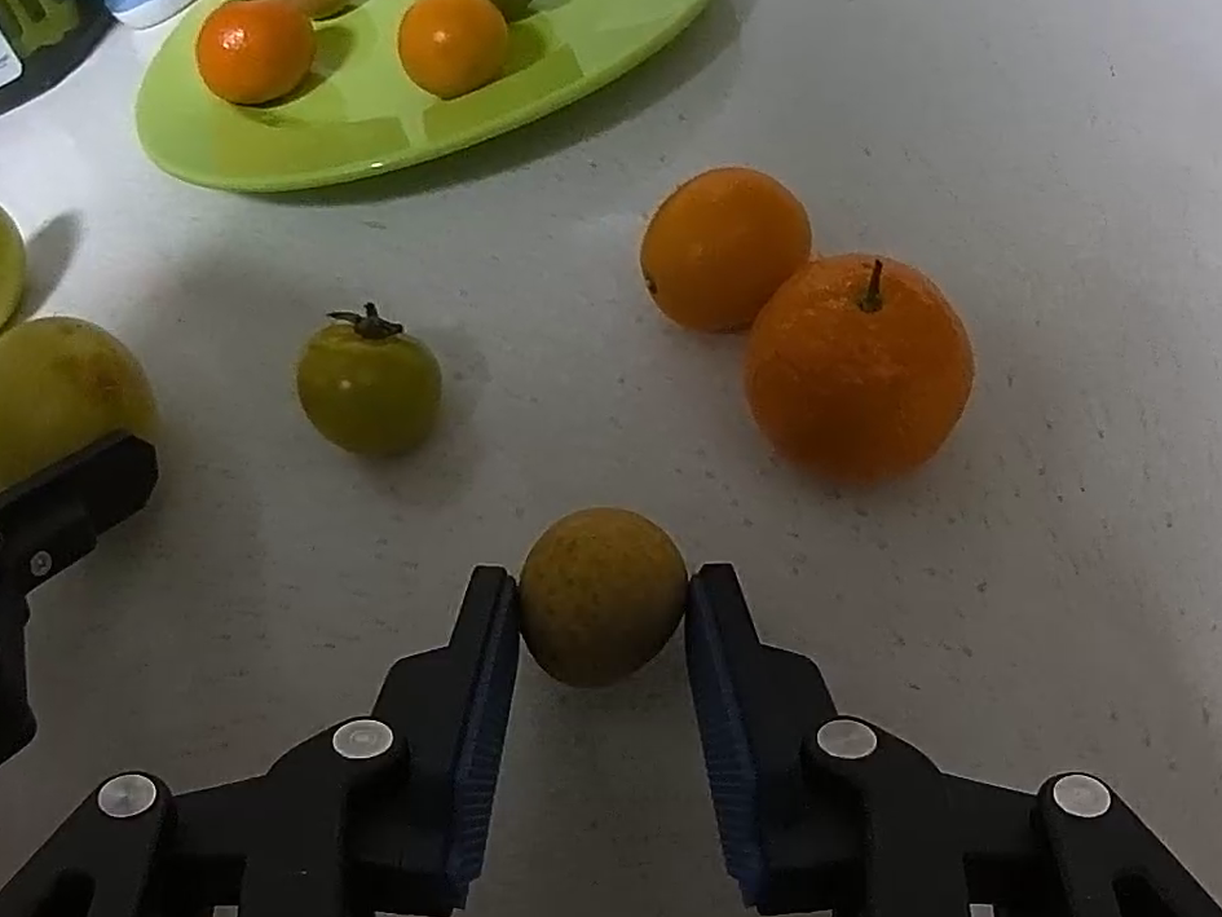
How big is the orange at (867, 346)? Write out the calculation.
Physical span ~ 3.8 cm
Edge pixels: (812, 469), (904, 265)
Span in the image = sqrt((904 - 812)**2 + (469 - 265)**2) = 224 px
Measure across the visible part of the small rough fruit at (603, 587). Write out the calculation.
Physical span ~ 2.7 cm
Edge pixels: (603, 508), (603, 684)
Span in the image = 684 - 508 = 176 px
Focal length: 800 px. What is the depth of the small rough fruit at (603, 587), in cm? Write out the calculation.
Distance = focal length * physical span / span in the image = 800 * 2.7 / 176 = 12.3 cm
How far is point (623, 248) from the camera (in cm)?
18.8
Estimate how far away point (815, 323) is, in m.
0.13
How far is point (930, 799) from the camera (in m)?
0.07
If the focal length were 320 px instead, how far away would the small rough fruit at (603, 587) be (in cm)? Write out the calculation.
Distance = focal length * physical span / span in the image = 320 * 2.7 / 176 = 4.9 cm
